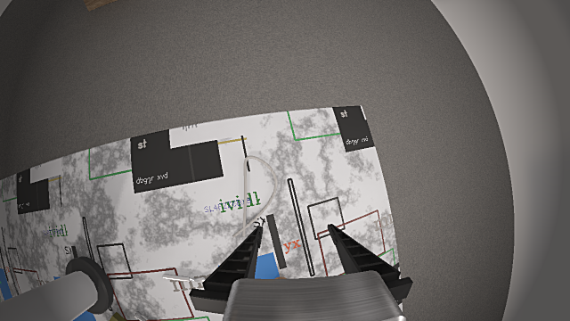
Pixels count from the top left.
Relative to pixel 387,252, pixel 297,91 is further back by 73.6 cm.
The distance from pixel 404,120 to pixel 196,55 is 138.5 cm.
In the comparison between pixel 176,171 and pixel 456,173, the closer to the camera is pixel 176,171.
